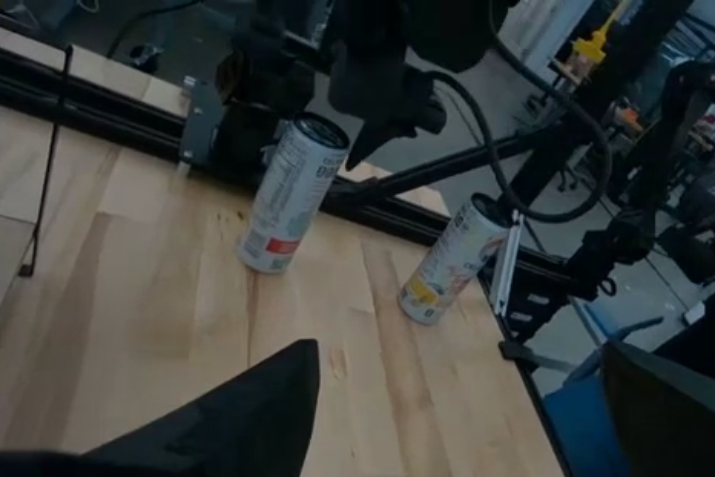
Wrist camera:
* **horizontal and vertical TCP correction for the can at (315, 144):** Left: 104 mm, up: 21 mm
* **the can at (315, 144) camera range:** 417 mm
